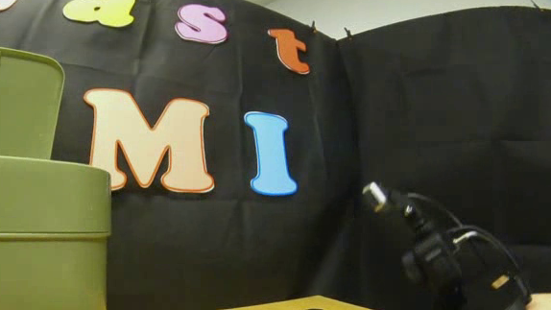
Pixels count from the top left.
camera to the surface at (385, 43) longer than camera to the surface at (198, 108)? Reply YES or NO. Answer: YES.
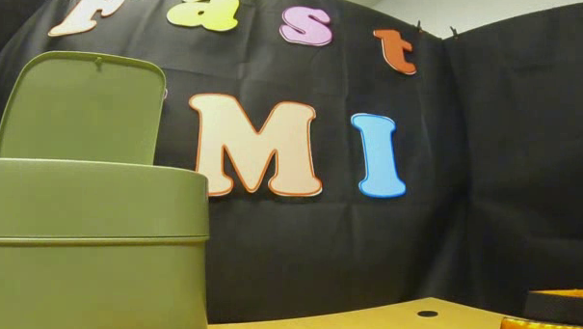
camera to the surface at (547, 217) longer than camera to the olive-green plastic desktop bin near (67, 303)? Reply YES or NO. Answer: YES.
